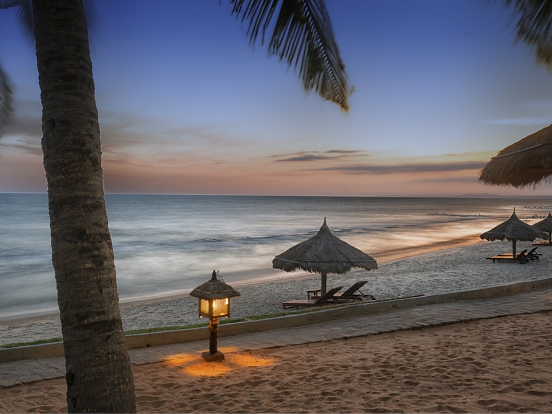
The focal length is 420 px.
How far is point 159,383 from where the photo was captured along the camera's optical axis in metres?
4.27

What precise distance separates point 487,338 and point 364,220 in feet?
191

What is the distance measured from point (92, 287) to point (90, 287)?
0.04 ft

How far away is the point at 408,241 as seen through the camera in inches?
1262

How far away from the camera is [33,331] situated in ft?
30.9

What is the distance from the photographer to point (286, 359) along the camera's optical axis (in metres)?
4.94

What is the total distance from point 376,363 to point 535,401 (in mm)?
1566

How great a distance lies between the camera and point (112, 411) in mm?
2319

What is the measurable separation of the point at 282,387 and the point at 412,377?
1.31m

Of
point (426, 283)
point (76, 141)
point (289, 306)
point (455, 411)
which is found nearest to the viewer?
point (76, 141)

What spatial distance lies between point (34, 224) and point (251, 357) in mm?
53948

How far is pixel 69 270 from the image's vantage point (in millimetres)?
2250

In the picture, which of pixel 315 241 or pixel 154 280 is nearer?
pixel 315 241

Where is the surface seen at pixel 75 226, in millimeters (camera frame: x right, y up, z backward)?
(-1056, -102, -2251)

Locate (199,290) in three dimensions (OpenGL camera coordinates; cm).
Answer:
(-91, -100, -509)

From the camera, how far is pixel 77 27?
235 cm

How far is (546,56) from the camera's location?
4.78 metres

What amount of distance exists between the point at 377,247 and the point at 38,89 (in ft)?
88.5

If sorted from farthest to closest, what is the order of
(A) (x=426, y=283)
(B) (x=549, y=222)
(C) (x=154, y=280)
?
1. (B) (x=549, y=222)
2. (C) (x=154, y=280)
3. (A) (x=426, y=283)

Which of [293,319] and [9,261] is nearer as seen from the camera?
[293,319]

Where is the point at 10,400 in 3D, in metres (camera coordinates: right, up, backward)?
(-2.41, -1.75, -3.89)

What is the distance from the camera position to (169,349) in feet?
17.9

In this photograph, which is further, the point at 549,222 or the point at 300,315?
the point at 549,222
